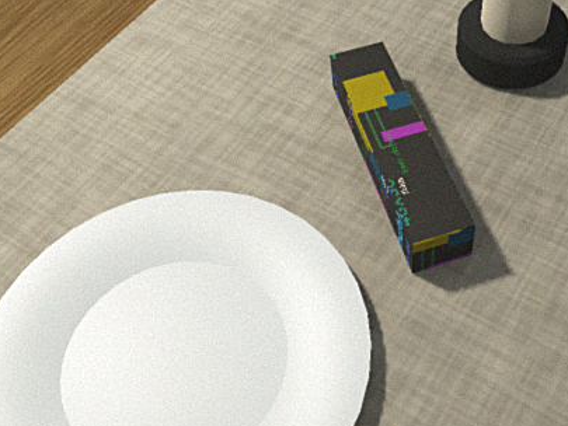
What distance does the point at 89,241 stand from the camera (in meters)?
0.559

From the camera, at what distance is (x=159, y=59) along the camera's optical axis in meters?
0.677

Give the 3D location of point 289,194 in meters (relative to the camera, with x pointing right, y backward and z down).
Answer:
(0.005, -0.577, -0.014)

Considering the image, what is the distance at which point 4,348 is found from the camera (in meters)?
0.519

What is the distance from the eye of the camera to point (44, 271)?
1.799 ft

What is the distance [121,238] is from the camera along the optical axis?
55.9 centimetres

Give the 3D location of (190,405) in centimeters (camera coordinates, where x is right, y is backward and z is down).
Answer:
(-5.7, -48.8, 11.9)

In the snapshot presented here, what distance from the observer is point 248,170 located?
59.5cm

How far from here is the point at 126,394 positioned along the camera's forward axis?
1.635 ft

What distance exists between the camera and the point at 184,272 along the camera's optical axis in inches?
21.44

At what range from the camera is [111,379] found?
0.506 m

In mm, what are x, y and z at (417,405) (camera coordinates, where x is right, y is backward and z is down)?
(82, -472, 119)
